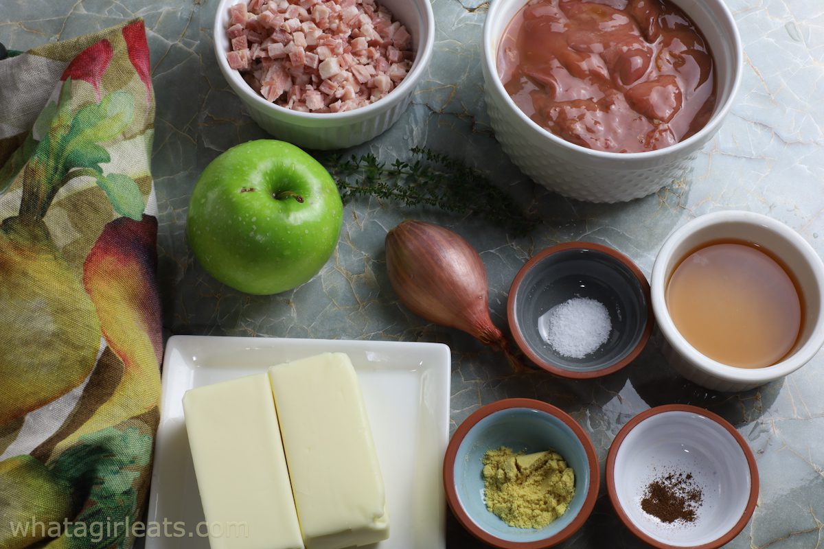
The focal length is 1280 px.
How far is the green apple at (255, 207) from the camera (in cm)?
58.9
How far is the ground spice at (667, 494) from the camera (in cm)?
59.1
